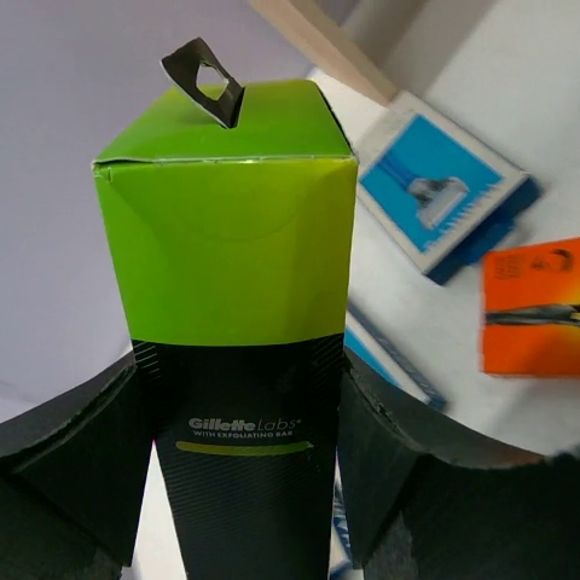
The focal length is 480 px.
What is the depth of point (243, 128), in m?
0.110
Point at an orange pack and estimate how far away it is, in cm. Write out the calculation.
Pixel: (570, 302)
Opposite edges: (567, 239), (567, 375)
Size in the image = 375 - 239 = 136 px
Physical size ≈ 9.7 cm
Depth = focal length × physical size / size in the image = 480 × 9.7 / 136 = 34.2 cm
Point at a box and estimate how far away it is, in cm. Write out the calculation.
Pixel: (446, 198)
Opposite edges: (393, 238), (473, 138)
Size in the image = √((473 - 393)² + (238 - 138)²) = 128 px
Physical size ≈ 11.0 cm
Depth = focal length × physical size / size in the image = 480 × 11.0 / 128 = 41.2 cm
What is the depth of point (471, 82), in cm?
47.5
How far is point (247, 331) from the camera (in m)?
0.109
